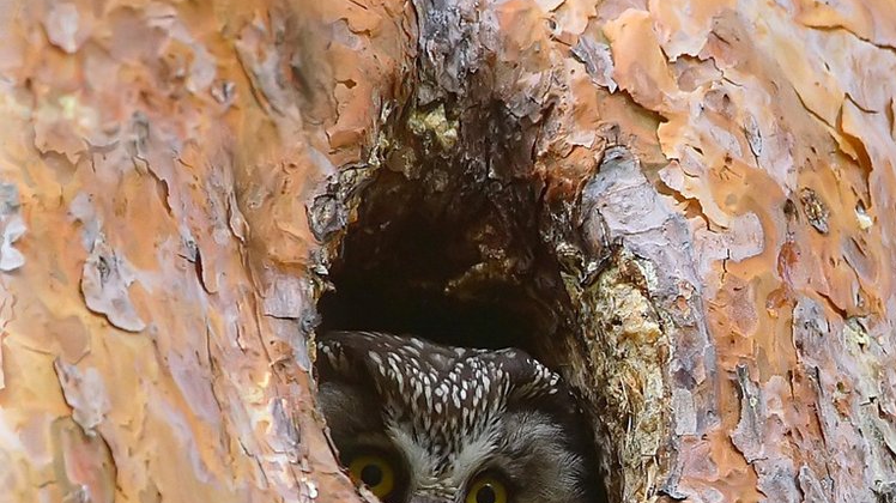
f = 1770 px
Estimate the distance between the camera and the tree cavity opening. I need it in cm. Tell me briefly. Estimated at 56.7 cm.
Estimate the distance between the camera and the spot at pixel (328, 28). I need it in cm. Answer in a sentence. The depth is 45.3 cm.
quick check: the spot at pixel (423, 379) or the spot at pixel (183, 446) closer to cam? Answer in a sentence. Pretty sure it's the spot at pixel (183, 446).
